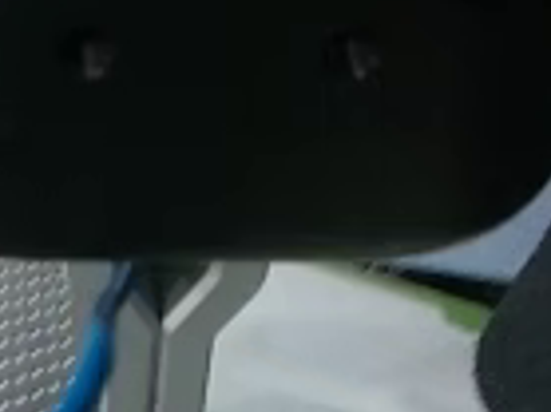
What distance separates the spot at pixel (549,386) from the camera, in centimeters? Approximately 88.6 cm.
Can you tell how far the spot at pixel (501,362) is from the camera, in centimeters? Depth: 92.1 cm.
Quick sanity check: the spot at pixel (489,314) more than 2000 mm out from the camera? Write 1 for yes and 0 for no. 0
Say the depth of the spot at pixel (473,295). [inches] Roughly 41.5 in from the viewpoint.
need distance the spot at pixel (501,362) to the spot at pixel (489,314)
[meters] About 0.127 m, straight-line.
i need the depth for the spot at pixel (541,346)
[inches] Looks like 35.2 in.
